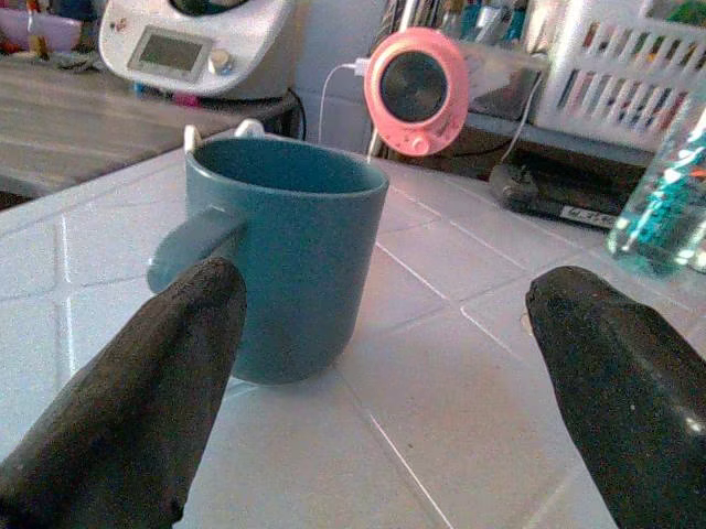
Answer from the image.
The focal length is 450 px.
| the spot at (663, 419) depth | 6 centimetres |
| the spot at (186, 401) depth | 7 centimetres |
| the spot at (468, 460) depth | 17 centimetres |
| the spot at (312, 154) depth | 22 centimetres |
